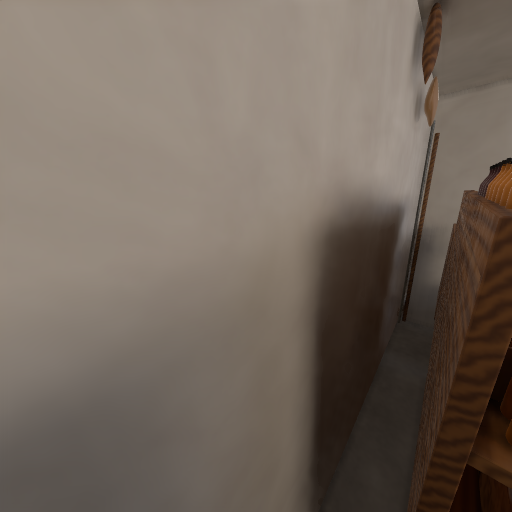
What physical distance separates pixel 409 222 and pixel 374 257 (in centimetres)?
152.8

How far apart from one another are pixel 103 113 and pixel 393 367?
3184 mm

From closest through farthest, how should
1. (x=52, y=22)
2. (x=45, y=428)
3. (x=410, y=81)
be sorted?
(x=52, y=22), (x=45, y=428), (x=410, y=81)

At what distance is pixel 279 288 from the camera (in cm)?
59.5

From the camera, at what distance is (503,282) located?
1.300 ft

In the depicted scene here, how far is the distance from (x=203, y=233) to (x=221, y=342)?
240mm

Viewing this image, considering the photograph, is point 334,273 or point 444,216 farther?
point 444,216

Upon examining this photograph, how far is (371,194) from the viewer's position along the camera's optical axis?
1.128m

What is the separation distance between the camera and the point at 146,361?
336mm

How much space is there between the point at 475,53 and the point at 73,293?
9.753 feet

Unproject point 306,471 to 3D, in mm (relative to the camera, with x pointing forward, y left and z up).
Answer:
(1054, -251, -1069)

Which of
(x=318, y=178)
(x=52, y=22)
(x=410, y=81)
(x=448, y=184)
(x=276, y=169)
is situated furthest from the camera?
(x=448, y=184)

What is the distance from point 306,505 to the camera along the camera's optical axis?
115.2 cm

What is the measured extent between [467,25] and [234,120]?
2165 mm

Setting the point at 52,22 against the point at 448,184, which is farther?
the point at 448,184

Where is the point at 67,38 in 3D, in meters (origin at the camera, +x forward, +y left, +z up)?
(0.217, 0.192, 0.222)

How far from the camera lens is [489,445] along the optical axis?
0.521 meters

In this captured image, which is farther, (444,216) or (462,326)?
(444,216)

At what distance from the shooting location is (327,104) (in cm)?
63.1

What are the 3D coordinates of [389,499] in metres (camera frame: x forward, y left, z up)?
(1.424, -0.895, -1.632)

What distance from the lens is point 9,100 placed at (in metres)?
0.196

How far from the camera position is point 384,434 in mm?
1798

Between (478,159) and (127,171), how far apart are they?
11.719ft
